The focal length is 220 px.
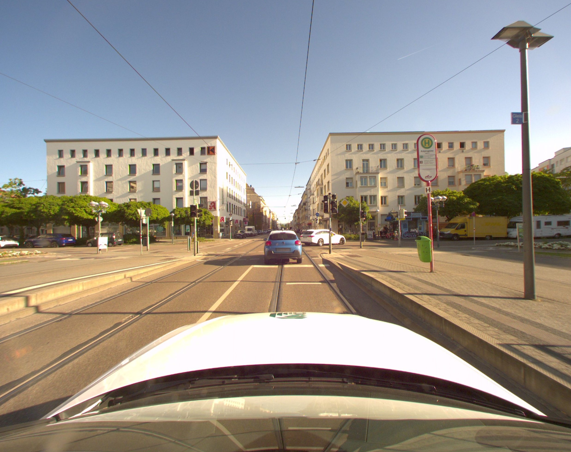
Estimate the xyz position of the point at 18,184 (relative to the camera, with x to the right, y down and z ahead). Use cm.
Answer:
(-4826, -743, 4046)

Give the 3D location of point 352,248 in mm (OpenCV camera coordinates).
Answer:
(5161, 1711, 17287)

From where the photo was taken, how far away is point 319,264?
9.60 metres

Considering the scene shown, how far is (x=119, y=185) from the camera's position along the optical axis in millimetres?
39414

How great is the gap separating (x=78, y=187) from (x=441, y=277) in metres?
53.0

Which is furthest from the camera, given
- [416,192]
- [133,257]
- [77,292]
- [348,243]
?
[416,192]

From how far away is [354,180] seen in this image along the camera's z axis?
39197 mm

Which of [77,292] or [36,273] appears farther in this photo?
[36,273]

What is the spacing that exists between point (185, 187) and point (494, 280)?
1624 inches

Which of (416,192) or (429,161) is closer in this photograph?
(429,161)

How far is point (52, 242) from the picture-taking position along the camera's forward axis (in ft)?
86.6

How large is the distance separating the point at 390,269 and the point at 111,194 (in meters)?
47.5

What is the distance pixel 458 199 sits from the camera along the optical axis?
91.9ft

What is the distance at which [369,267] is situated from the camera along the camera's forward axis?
739 cm

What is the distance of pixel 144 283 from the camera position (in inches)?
262

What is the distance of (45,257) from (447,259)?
2278 cm

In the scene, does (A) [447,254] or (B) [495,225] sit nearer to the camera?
(A) [447,254]

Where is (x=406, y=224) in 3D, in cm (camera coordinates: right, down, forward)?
(1586, -19, 2934)

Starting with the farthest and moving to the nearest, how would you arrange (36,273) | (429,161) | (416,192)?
(416,192), (36,273), (429,161)

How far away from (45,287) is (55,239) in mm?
30276

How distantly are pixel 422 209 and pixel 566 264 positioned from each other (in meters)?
25.2

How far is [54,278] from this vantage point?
6.46 m

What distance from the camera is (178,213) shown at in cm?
2887
